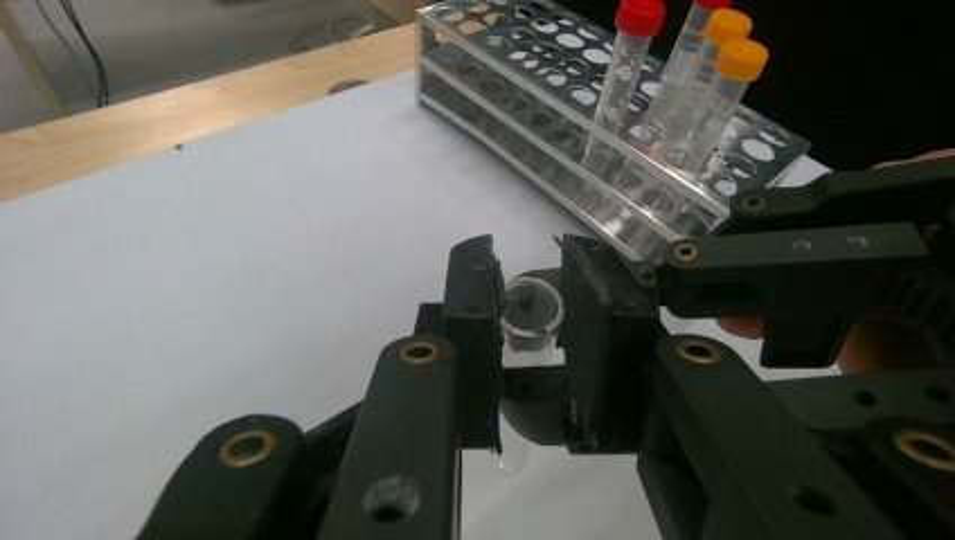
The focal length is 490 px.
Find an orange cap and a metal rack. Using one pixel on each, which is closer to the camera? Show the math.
Orange cap: at (744, 55), depth ~ 22.5 cm
Metal rack: at (512, 52), depth ~ 31.0 cm
Comparison: 22.5 < 31.0
Closer: orange cap
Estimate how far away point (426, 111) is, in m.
0.382
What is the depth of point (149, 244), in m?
0.272
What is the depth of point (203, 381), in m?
0.226
